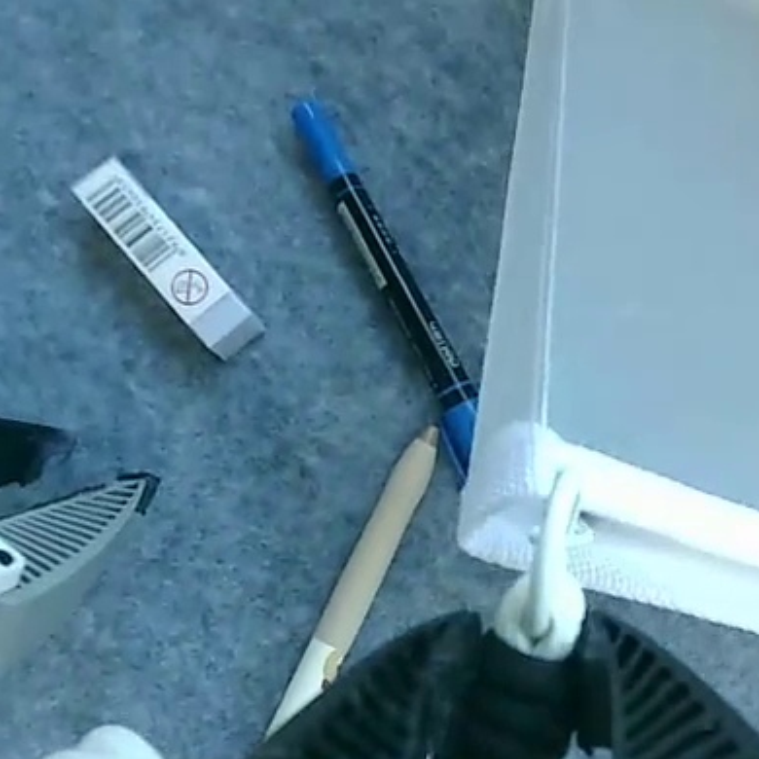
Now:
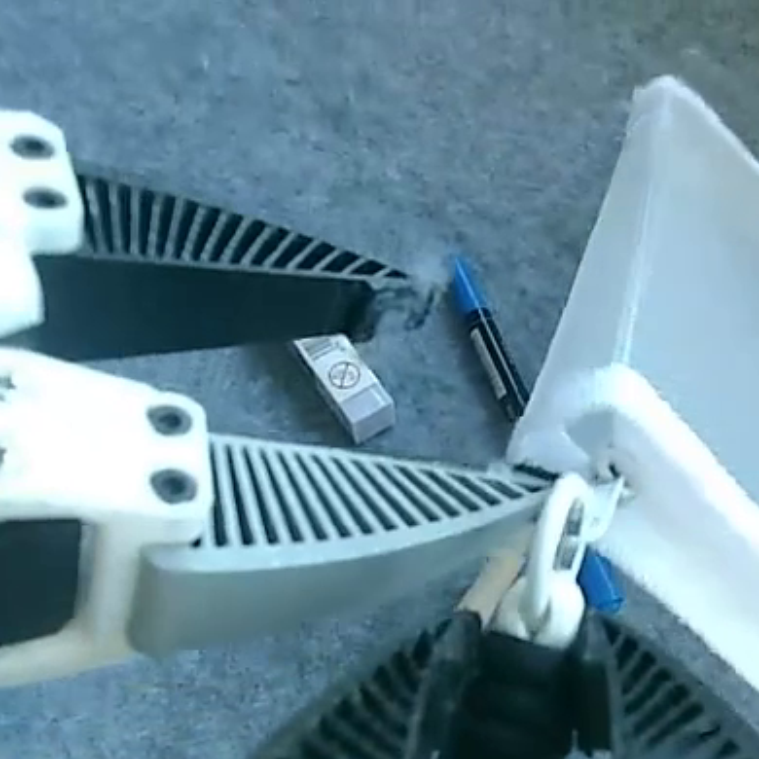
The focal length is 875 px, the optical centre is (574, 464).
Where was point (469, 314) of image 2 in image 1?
[334, 182]
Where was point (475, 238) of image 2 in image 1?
[335, 68]
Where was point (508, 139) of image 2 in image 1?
out of view
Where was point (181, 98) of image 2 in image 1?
out of view
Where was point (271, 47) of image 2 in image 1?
out of view
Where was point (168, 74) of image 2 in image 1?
out of view
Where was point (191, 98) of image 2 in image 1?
out of view
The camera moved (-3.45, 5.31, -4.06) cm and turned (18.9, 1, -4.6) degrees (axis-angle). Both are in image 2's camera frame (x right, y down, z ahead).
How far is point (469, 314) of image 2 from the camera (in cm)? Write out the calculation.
In image 1: (334, 182)
Lens distortion: small
With the camera's turn undone = (334, 182) rotated by (-18.9, -1, 4.6) degrees = (341, 461)
Disparity in y = 461 - 314 = 147 px
Pixels from centre = 461 - 464 = -3 px
Depth = (focal length * move down - pixels from centre * move ahead) / disparity = (875 * 5.31 - (-3) * (-4.06)) / 147 = (4646.25 - 12.18) / 147 = 4634.07 / 147 = 31.5 cm
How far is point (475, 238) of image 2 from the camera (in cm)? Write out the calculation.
In image 1: (335, 68)
Lens distortion: small
With the camera's turn undone = (335, 68) rotated by (-18.9, -1, 4.6) degrees = (359, 363)
Disparity in y = 363 - 238 = 125 px
Pixels from centre = 363 - 464 = -101 px
Depth = (focal length * move down - pixels from centre * move ahead) / disparity = (875 * 5.31 - (-101) * (-4.06)) / 125 = (4646.25 - 410.06) / 125 = 4236.19 / 125 = 33.9 cm
